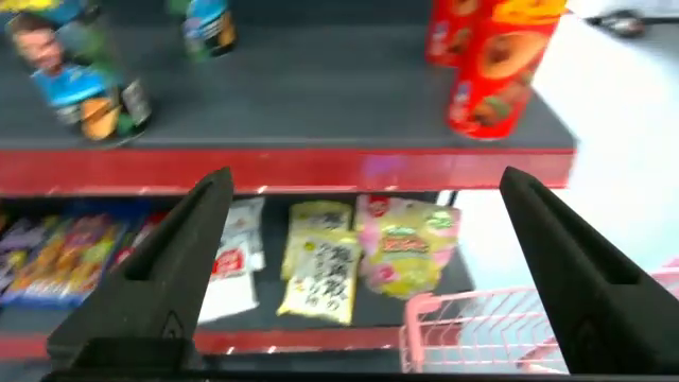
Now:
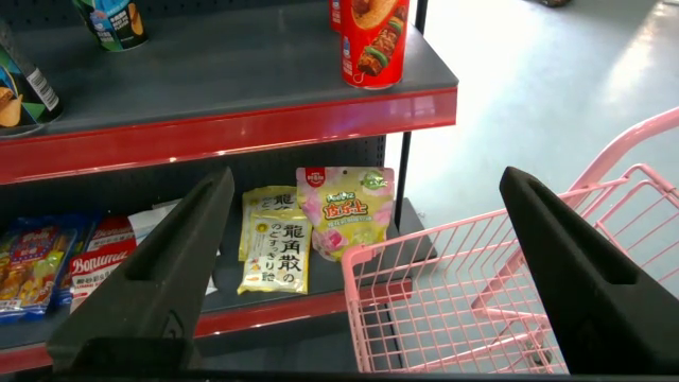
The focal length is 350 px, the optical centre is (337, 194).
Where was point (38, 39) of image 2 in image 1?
[126, 37]
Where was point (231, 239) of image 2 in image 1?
[275, 252]
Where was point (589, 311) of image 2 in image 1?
on the gripper
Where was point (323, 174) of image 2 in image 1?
[386, 204]
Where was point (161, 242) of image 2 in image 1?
on the gripper
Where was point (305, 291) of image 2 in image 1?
[348, 321]
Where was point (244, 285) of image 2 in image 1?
[286, 306]
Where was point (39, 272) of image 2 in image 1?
[90, 258]
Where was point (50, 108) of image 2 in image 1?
[139, 121]
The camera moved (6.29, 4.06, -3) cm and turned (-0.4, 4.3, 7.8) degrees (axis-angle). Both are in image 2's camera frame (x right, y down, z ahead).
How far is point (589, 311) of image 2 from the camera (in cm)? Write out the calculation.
Same point in image 1: it moves with the camera, so can't triangulate
Depth by eye ≈ 8.4 cm
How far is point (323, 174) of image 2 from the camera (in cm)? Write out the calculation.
Same point in image 1: (386, 204)
Lens distortion: small
Without the rotation = (386, 204) rotated by (0.4, -4.3, -7.8) degrees = (360, 197)
Parallax in x = 360 - 323 = 37 px
Pixels from centre = 360 - 337 = 23 px
Depth = (focal length × move right - pixels from centre × move ahead) / parallax = (350 × 6.29 - 23 × (-3)) / 37 = (2201.5 - (-69)) / 37 = 2270.5 / 37 = 61.4 cm
